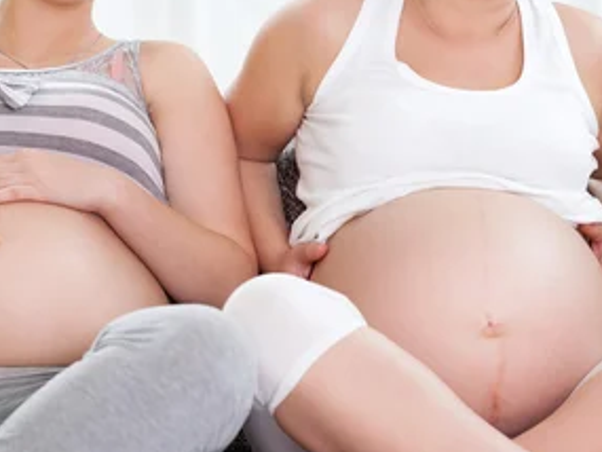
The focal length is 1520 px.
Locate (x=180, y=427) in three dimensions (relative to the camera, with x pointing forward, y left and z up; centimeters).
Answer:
(136, 11, -18)

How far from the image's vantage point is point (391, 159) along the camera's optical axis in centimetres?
186

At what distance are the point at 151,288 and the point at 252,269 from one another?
0.14 m

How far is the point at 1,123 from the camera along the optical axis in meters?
1.83

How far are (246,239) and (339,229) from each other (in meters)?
0.12

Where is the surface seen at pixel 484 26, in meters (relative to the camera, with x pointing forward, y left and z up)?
(1.98, -0.24, 0.26)

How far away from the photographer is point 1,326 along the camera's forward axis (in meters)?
1.66

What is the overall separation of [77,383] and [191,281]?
454 mm

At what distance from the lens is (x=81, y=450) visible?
4.31ft

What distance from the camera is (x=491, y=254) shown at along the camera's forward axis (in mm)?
1705

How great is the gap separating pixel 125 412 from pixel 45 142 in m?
0.57

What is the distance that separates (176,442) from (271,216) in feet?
2.13

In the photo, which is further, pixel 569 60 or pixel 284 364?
pixel 569 60

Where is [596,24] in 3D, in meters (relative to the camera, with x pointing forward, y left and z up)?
(2.03, -0.40, 0.27)

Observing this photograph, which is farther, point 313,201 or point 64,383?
point 313,201

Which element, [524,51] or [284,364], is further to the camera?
[524,51]

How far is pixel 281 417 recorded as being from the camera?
4.92ft

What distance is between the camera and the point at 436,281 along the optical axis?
1.68 m

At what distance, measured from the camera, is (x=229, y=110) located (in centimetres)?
201

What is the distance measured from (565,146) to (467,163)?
0.43 ft

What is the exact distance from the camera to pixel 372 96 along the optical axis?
1894 millimetres
